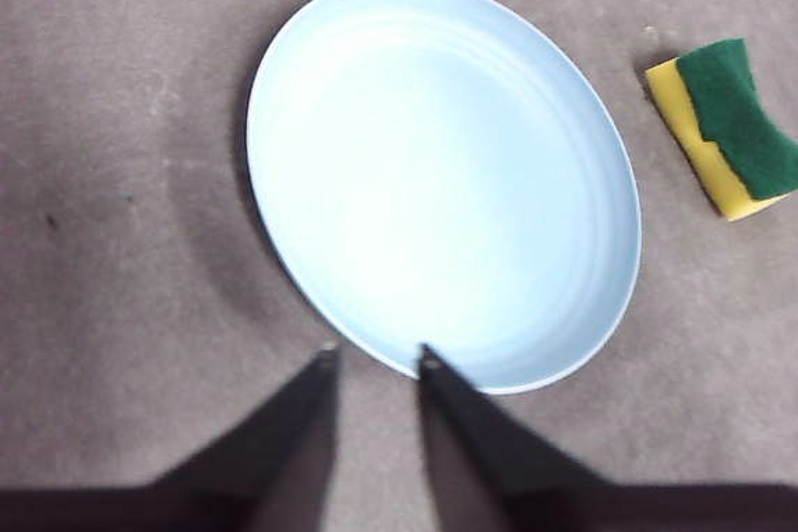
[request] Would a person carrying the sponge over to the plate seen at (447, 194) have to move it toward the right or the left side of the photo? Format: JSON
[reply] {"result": "left"}
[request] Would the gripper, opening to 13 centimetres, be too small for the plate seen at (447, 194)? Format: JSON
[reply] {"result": true}
